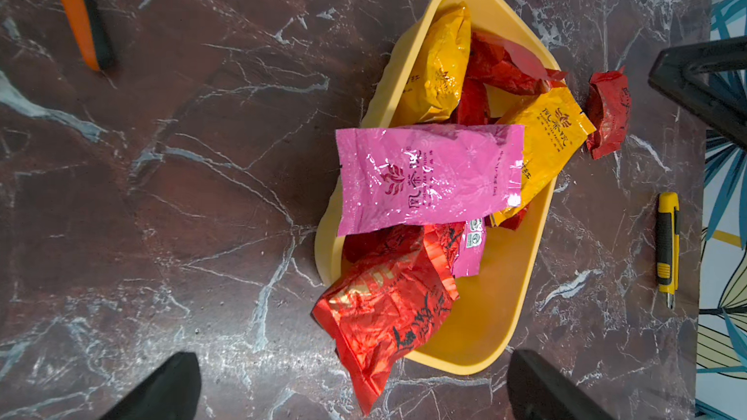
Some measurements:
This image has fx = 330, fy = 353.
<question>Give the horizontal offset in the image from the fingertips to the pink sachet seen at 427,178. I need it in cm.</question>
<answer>Right: 4.1 cm.</answer>
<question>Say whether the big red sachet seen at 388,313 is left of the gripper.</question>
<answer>No.</answer>
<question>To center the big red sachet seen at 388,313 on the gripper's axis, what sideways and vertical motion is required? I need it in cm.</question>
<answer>Right: 1.8 cm, down: 4.3 cm.</answer>
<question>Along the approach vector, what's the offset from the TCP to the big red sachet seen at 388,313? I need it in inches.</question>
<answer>2.2 in.</answer>
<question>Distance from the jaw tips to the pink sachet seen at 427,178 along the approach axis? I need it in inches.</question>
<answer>3.8 in.</answer>
